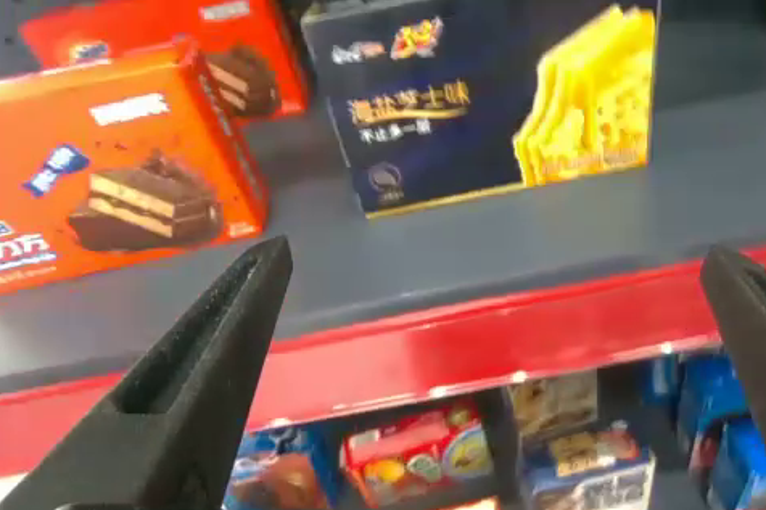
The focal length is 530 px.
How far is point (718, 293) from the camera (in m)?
0.119
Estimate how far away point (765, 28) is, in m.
0.407
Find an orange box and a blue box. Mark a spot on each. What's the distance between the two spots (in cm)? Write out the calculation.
Orange box: at (95, 179), depth ≈ 25.8 cm
Blue box: at (480, 98), depth ≈ 25.4 cm
Difference across the image ≈ 19.4 cm
Depth difference = 25.8 - 25.4 = 0.4 cm
Total distance = √(difference across the image² + depth difference²) = √(19.4² + 0.4²) = 19.4 cm
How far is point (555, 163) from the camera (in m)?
0.279
